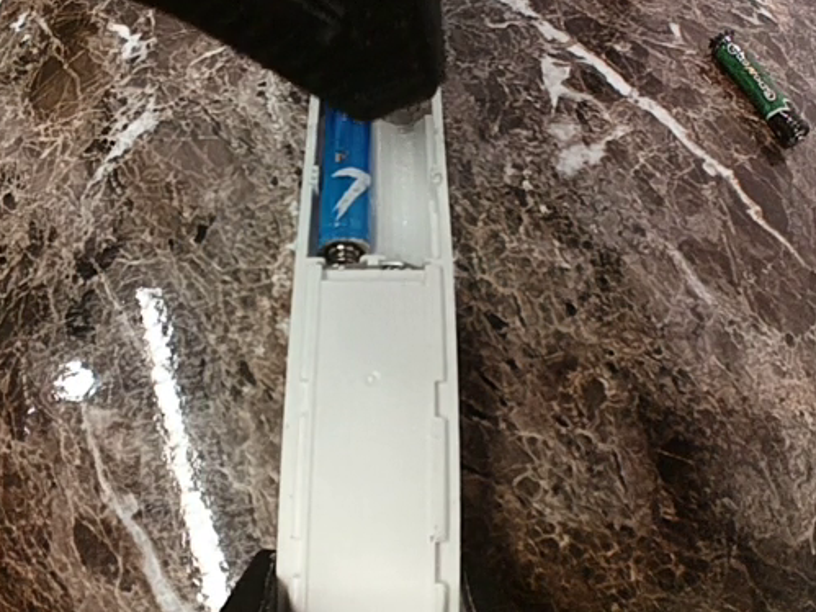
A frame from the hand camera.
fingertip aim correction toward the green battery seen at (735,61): 0.114 m right, 0.092 m up
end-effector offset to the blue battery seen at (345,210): 0.004 m left, 0.056 m up, 0.039 m forward
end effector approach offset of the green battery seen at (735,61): 0.093 m
